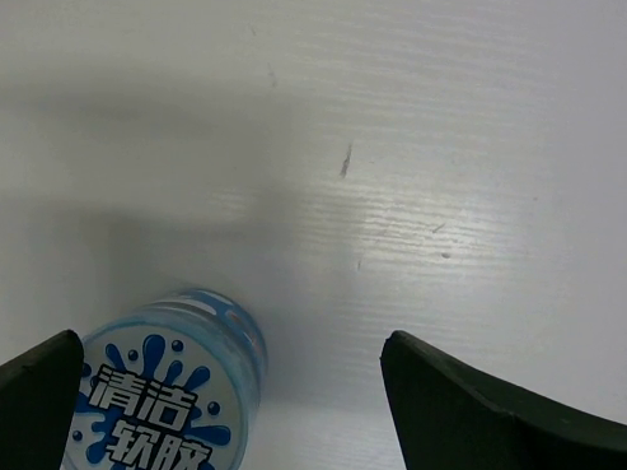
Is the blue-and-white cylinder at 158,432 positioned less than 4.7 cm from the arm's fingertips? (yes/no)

yes

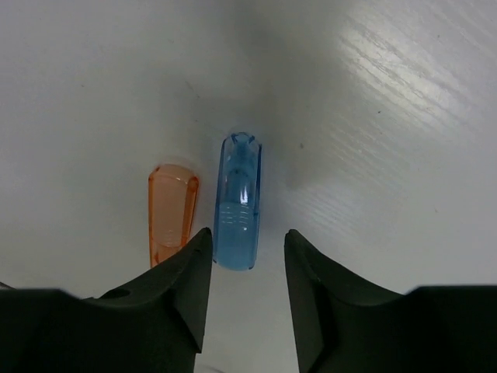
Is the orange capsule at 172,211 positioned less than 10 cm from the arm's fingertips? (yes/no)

yes

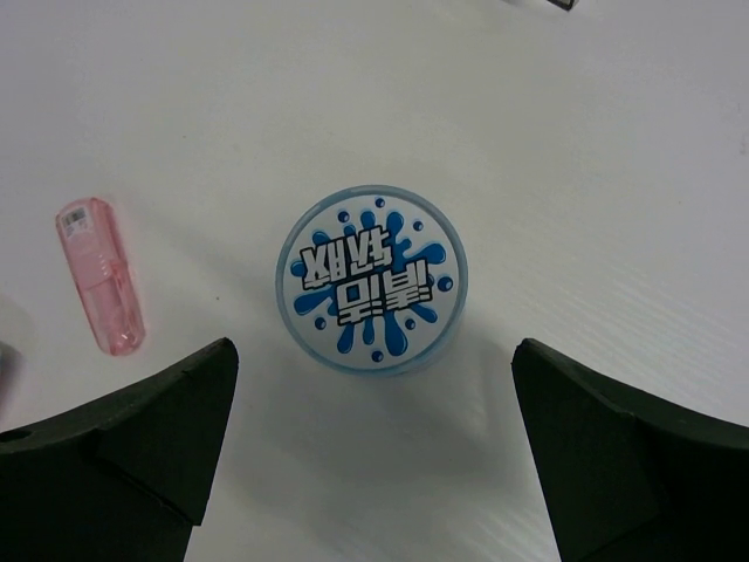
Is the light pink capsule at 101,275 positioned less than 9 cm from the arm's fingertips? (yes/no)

no

